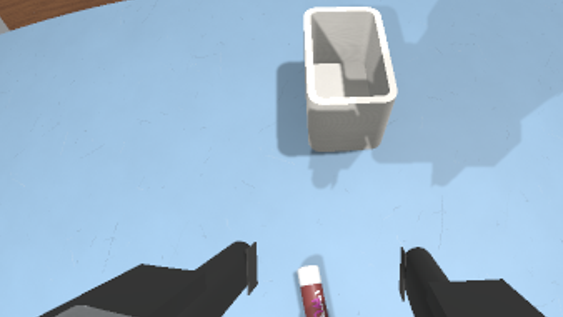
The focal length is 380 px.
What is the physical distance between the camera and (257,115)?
317 mm

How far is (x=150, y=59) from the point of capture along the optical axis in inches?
14.07

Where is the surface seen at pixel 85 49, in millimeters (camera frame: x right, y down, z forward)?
(-225, -119, 376)

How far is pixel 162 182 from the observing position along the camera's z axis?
0.297m

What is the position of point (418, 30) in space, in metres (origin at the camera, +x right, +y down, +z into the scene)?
(0.136, -0.132, 0.350)

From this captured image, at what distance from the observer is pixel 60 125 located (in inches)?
13.11

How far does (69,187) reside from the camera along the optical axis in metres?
0.303

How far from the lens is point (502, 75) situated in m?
0.320

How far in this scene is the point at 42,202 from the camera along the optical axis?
0.299 meters

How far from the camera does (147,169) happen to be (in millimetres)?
304
